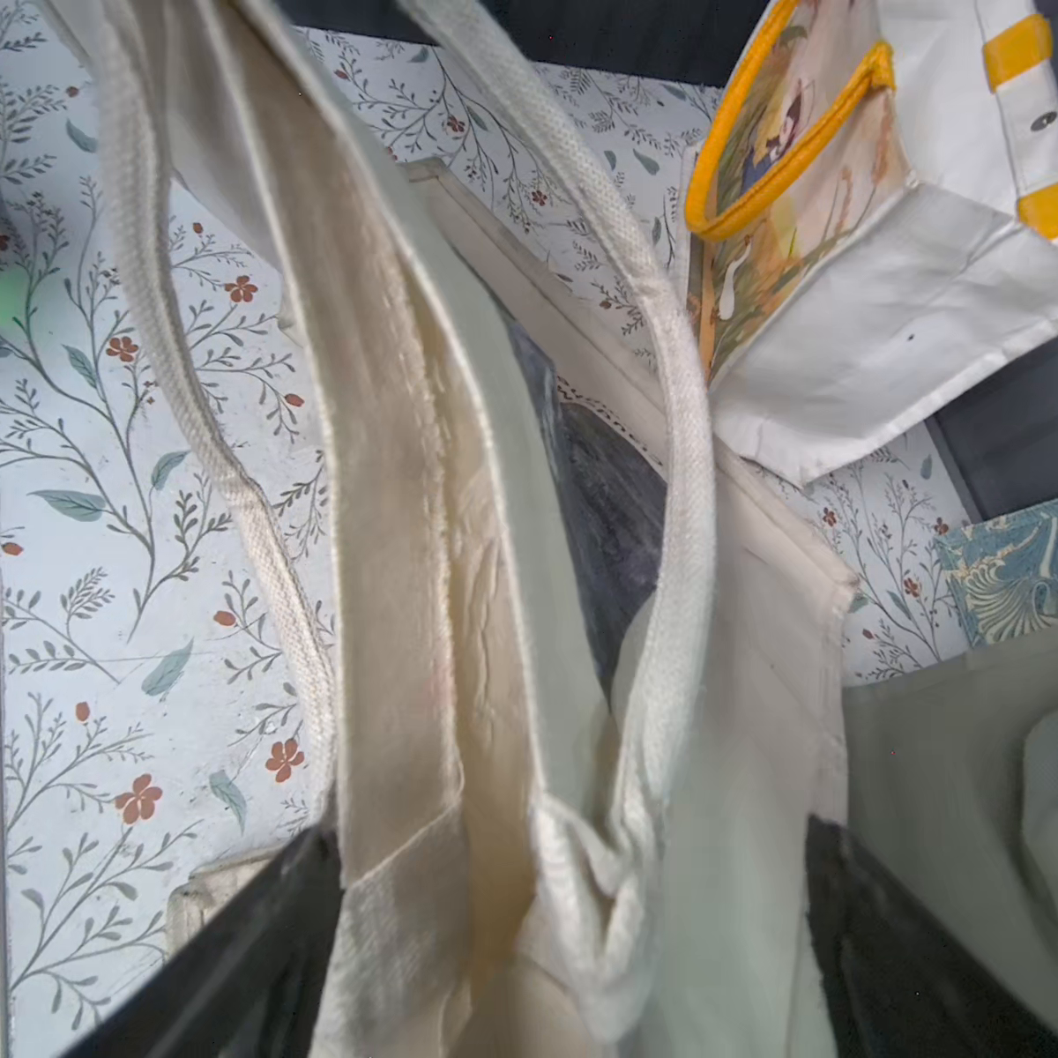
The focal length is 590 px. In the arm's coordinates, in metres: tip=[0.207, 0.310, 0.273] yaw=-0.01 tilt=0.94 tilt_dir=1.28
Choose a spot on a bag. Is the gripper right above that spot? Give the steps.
Bag: at (891, 211)
Spot straight below the gripper: (585, 857)
Error right in the picture ≈ 0.167 m
Error up in the picture ≈ 0.249 m
Picture right, in the arm's axes = (cos(yaw), sin(yaw)) = (cos(-0.01), sin(-0.01)) = (1.000, -0.010)
Picture up, in the arm's axes = (-sin(yaw), cos(yaw)) = (0.010, 1.000)
Move = error right × picture right + error up × picture up = 0.167 × (1.000, -0.010) + 0.249 × (0.010, 1.000) = (0.169, 0.247) m
Target = tip + move = (0.207, 0.310) + (0.169, 0.247) = (0.376, 0.557) m
Distance to move = √(0.169² + 0.247²) = 0.299 m
Lined up (within 0.02 m)? 0.299 ≥ 0.02, so no
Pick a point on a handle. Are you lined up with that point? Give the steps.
Handle: at (874, 75)
Spot straight below the gripper: (585, 857)
Error right in the picture ≈ 0.160 m
Error up in the picture ≈ 0.320 m
Picture right, in the arm's axes = (cos(yaw), sin(yaw)) = (cos(-0.01), sin(-0.01)) = (1.000, -0.010)
Picture up, in the arm's axes = (-sin(yaw), cos(yaw)) = (0.010, 1.000)
Move = error right × picture right + error up × picture up = 0.160 × (1.000, -0.010) + 0.320 × (0.010, 1.000) = (0.163, 0.318) m
Target = tip + move = (0.207, 0.310) + (0.163, 0.318) = (0.370, 0.628) m
Distance to move = √(0.163² + 0.318²) = 0.357 m
Lined up (within 0.02 m)? 0.357 ≥ 0.02, so no
